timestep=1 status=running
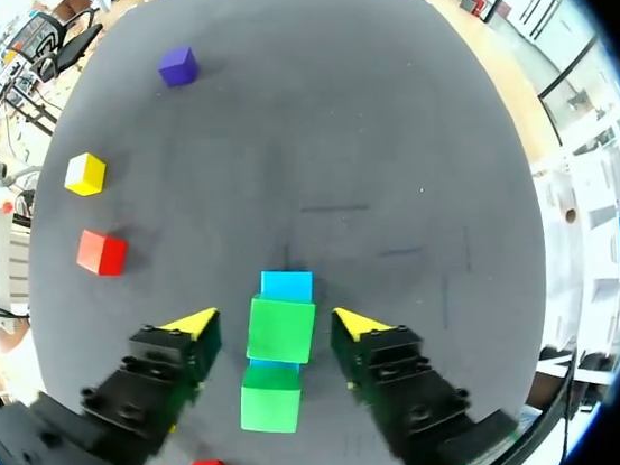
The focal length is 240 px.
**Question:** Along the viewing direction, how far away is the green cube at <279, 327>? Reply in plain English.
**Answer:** About 10.2 centimetres from the camera.

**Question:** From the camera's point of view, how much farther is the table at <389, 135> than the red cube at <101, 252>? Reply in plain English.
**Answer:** 6.6 centimetres farther.

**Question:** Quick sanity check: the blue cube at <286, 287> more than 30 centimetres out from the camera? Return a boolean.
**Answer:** false

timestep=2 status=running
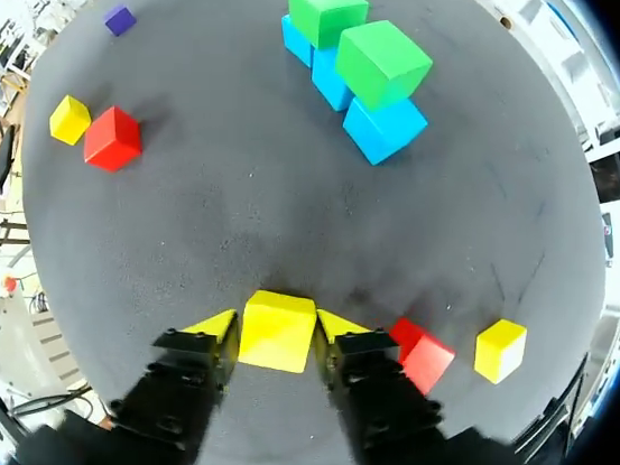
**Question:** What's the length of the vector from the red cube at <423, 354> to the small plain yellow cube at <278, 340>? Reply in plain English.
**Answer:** approx 6.8 centimetres

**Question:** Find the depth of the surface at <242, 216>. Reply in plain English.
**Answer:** 12.3 centimetres.

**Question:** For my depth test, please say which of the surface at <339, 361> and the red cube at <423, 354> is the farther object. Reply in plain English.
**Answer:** My answer is the red cube at <423, 354>.

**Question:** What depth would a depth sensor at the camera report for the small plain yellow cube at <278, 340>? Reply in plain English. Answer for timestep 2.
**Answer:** The camera is 9.2 centimetres from the small plain yellow cube at <278, 340>.

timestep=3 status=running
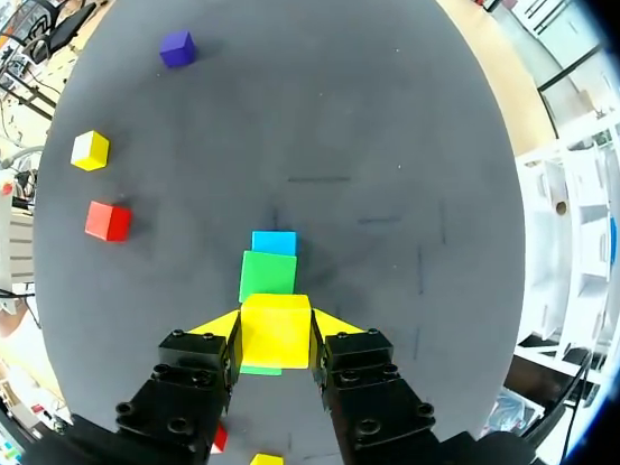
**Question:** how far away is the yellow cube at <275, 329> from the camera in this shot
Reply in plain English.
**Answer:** Estimated at 9.1 centimetres.

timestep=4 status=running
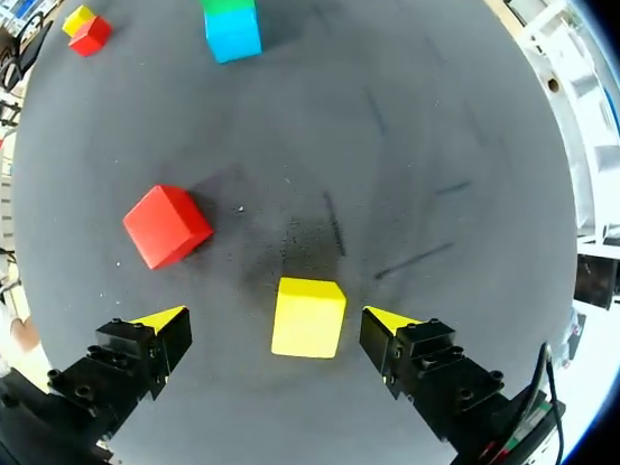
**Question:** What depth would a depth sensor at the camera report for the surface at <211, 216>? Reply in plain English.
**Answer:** Its depth is about 12.2 centimetres.

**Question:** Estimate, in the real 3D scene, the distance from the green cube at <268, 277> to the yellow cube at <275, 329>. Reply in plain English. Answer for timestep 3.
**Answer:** That's roughly 4.1 centimetres.

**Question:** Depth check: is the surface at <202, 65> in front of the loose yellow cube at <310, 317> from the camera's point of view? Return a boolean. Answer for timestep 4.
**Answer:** false

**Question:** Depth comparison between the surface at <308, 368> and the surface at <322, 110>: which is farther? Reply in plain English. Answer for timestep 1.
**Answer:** It would be the surface at <322, 110>.

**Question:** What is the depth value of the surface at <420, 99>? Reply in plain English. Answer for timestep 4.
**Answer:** Close to 12.7 centimetres.

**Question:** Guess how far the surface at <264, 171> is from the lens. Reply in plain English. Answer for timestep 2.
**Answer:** That's 12.4 centimetres.

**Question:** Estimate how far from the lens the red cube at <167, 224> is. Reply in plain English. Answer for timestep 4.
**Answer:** That's 9.1 centimetres.

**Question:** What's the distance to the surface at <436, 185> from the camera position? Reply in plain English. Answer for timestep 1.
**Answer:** 18.5 centimetres.

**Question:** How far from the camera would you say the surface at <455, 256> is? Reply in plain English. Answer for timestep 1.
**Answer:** That's 17.7 centimetres.

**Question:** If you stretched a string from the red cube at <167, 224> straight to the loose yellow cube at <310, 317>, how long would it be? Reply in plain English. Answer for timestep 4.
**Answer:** Estimated: 7.4 centimetres.

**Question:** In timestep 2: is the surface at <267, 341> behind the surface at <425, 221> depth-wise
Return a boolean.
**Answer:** false

